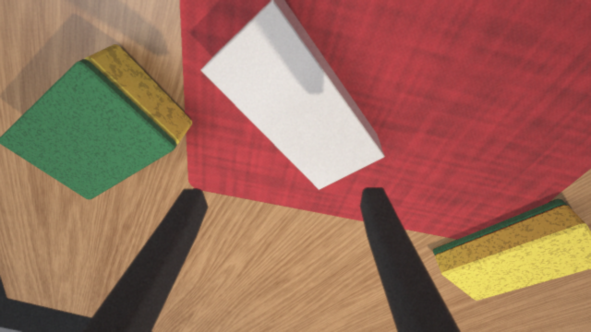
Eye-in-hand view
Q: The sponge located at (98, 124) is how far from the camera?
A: 5.9 inches
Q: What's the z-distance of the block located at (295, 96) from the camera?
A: 5.5 inches
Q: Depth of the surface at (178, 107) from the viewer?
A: 6.9 inches
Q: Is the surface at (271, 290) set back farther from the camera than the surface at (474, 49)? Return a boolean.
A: true
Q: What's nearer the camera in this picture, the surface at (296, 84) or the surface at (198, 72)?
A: the surface at (296, 84)
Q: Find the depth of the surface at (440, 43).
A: 5.7 inches
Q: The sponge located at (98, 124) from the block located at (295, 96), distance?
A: 4.5 inches
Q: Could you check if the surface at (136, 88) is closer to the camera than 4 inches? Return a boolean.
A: false
